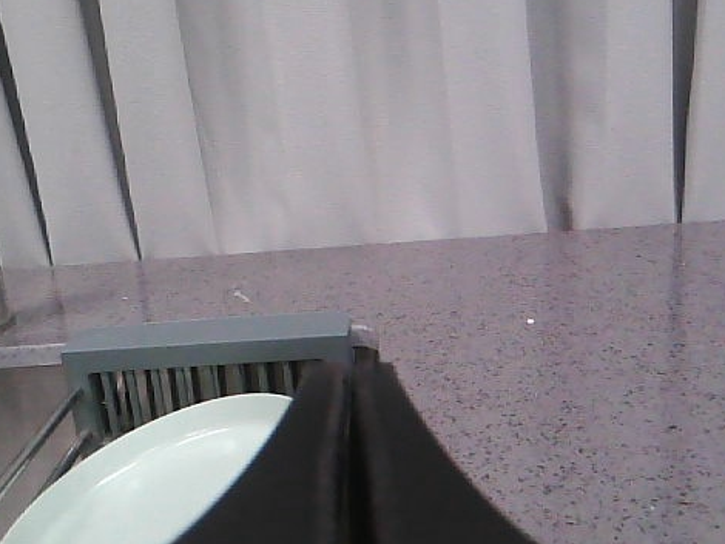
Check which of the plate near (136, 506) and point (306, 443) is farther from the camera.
I think the plate near (136, 506).
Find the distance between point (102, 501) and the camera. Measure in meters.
I'd say 0.445 m.
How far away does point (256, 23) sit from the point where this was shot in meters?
0.613 m from the camera.
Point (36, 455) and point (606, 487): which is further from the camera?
Farther: point (36, 455)
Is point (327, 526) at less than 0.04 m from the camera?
nope
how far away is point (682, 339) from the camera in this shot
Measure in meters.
Looks like 0.429 m.
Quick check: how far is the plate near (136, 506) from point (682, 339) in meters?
About 0.315 m apart.
